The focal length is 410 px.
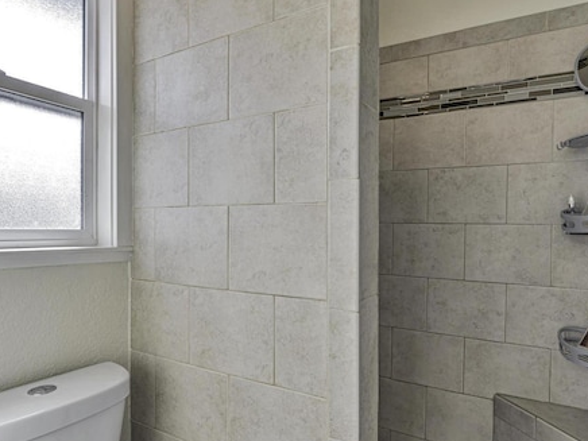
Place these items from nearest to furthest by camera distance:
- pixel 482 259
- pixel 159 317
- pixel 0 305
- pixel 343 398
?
pixel 343 398
pixel 0 305
pixel 159 317
pixel 482 259

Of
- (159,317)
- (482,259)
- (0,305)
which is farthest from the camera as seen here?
(482,259)

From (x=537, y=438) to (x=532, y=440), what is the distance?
3 cm

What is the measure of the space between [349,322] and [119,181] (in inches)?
36.2

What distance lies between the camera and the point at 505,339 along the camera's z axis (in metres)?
1.65

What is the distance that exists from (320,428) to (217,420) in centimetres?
36

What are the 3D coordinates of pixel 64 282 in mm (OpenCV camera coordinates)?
(-679, 187, 1264)

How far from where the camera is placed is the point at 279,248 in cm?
108

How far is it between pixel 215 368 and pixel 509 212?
4.31 ft

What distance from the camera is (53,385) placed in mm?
1123

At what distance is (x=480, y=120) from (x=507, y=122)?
11cm

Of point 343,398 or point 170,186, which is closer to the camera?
point 343,398

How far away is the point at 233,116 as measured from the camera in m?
1.18

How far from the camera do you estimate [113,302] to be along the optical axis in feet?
4.58

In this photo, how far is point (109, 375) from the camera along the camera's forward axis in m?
1.18

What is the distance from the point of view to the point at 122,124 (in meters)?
1.41

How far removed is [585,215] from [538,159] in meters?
0.32

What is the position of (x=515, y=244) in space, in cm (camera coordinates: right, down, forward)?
(94, 10, 164)

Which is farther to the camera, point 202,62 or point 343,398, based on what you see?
point 202,62

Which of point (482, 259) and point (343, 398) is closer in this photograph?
point (343, 398)

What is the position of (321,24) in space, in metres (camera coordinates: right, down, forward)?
(0.07, -0.48, 1.02)

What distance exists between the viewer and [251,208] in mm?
1137

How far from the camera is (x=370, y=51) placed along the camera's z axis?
0.99 meters
